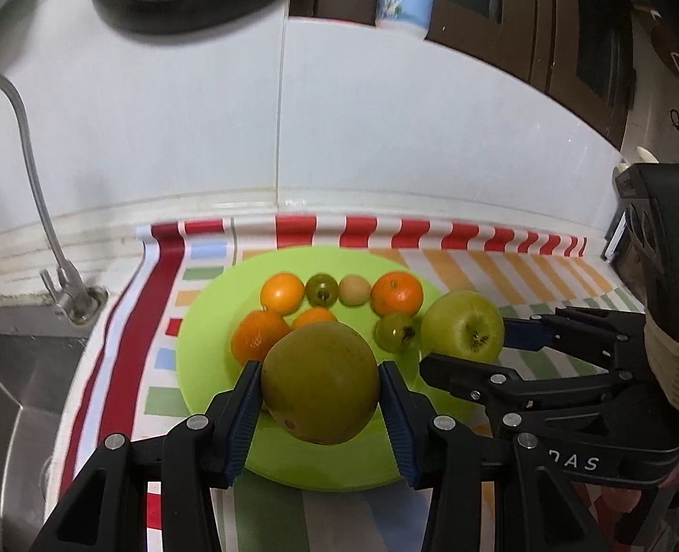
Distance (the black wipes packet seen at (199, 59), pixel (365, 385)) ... black wipes packet not visible
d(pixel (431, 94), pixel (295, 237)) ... 222 millimetres
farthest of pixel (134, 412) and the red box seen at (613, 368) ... not in this picture
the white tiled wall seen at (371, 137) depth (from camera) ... 284 millimetres
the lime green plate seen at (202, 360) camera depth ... 172 millimetres
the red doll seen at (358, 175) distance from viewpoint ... red doll not visible
